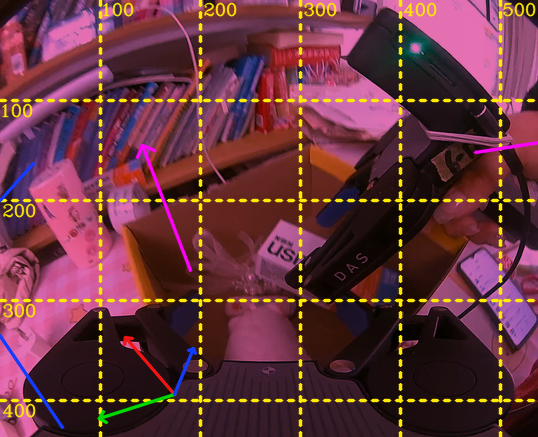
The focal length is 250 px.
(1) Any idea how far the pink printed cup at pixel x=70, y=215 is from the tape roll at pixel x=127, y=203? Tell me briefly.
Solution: I'd say 9.5 cm.
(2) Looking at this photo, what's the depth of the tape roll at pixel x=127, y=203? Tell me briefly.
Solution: Roughly 33.6 cm from the viewpoint.
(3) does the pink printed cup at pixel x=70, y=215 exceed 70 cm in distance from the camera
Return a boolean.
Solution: false
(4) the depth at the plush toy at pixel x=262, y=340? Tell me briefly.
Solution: It's about 17.5 cm away.
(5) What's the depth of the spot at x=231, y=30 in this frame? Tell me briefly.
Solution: About 46.4 cm.
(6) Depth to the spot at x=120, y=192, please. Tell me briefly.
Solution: 34.1 cm.
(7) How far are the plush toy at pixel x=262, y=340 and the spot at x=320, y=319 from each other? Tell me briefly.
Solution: Approximately 10.5 cm.
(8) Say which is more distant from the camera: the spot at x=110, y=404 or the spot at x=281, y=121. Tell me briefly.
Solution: The spot at x=281, y=121 is further away.
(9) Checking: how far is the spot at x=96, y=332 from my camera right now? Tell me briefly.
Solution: The depth is 7.4 cm.
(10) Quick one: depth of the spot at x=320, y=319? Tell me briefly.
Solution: It's roughly 25.9 cm from the lens.
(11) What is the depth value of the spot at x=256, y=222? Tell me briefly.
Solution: The camera is 31.7 cm from the spot at x=256, y=222.
